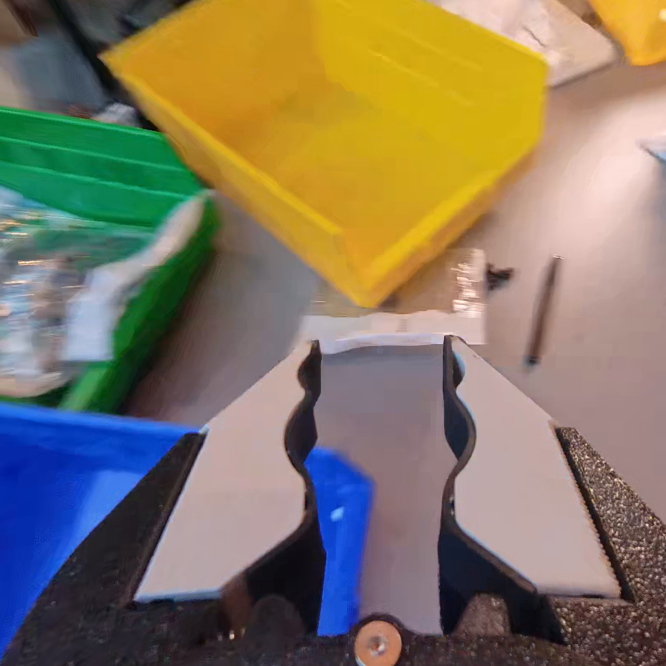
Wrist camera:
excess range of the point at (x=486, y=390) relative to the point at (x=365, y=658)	5.6 cm
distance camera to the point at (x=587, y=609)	5.0 cm
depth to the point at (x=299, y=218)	28.7 cm
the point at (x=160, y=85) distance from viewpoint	43.1 cm
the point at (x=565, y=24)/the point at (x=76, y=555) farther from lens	The point at (x=565, y=24)
